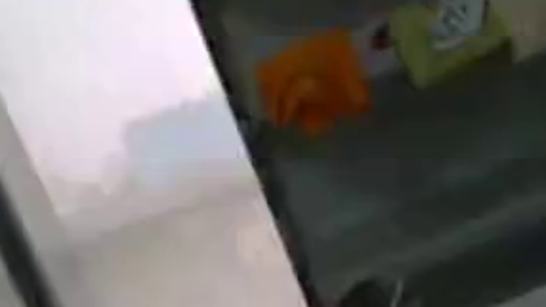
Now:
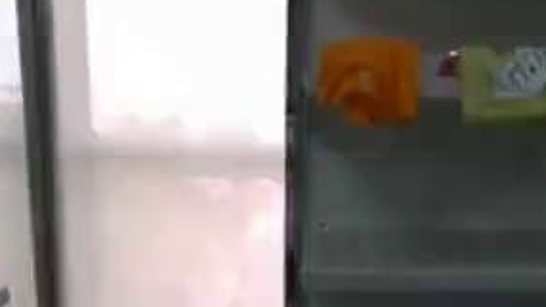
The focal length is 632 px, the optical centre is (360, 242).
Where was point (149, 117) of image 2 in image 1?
[112, 198]
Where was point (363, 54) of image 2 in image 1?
[295, 60]
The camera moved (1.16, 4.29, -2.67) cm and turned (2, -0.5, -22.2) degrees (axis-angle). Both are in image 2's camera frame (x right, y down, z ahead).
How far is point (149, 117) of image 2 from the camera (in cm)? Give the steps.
Same point in image 1: (112, 198)
Lens distortion: small
With the camera's turn undone = (112, 198) rotated by (-2, 0.5, 22.2) degrees = (150, 131)
Disparity in y = 131 − 117 = 14 px
Pixels from centre = 131 − 242 = -111 px
Depth = (focal length × move down − pixels from centre × move ahead) ÷ disparity = (632 × 4.29 − (-111) × (-2.67)) ÷ 14 = (2711.28 − 296.37) ÷ 14 = 2414.91 ÷ 14 = 172.5 cm
